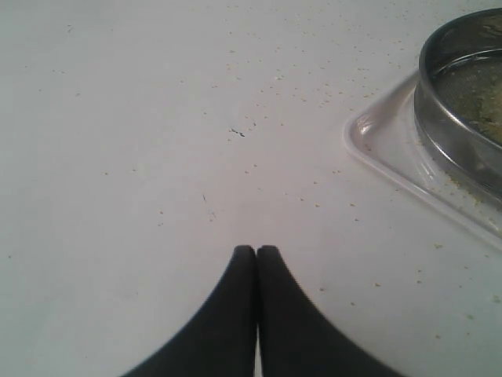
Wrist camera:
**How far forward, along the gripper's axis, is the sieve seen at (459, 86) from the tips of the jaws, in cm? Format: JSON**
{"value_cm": 23.4}

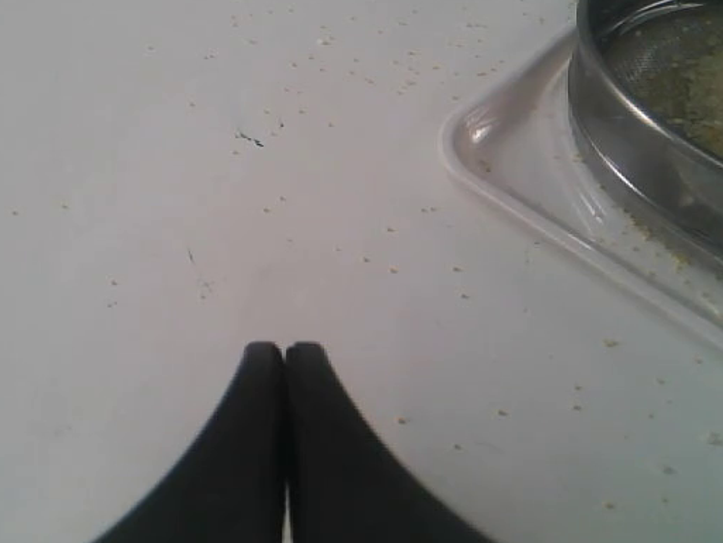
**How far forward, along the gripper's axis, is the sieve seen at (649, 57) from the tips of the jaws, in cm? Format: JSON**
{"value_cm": 23.4}

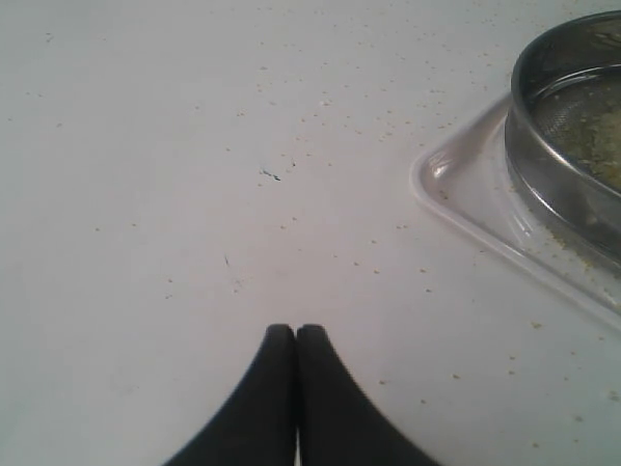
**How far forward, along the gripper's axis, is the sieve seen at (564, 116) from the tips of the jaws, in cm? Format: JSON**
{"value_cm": 23.2}

